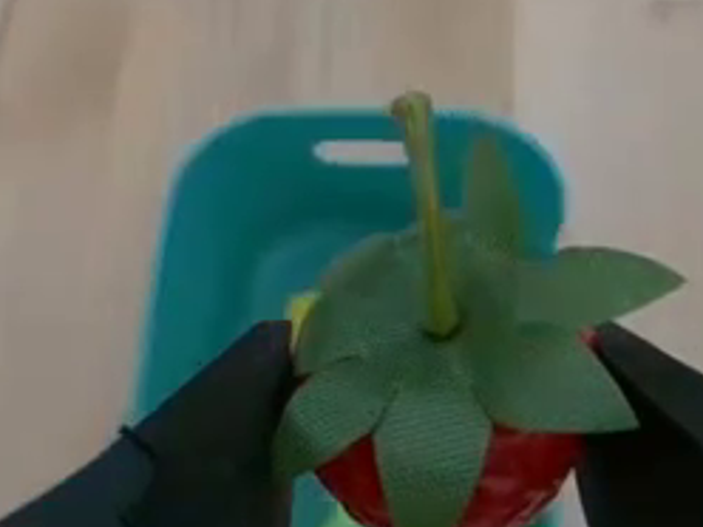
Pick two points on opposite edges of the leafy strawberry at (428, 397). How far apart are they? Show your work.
Physical size: about 3.0 cm
Edges: (353, 513), (524, 249)
Size in pixels = sqrt((524 - 353)^2 + (513 - 249)^2) = 315 px
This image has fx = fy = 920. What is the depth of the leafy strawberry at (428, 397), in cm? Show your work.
Distance from the camera = focal length * physical size / size in pixels = 920 * 3.0 / 315 = 8.8 cm
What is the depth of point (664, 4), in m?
0.32
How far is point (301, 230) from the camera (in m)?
0.29
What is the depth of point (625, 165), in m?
0.30
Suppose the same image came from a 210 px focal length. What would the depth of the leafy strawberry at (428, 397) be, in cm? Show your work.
Distance from the camera = focal length * physical size / size in pixels = 210 * 3.0 / 315 = 2.0 cm
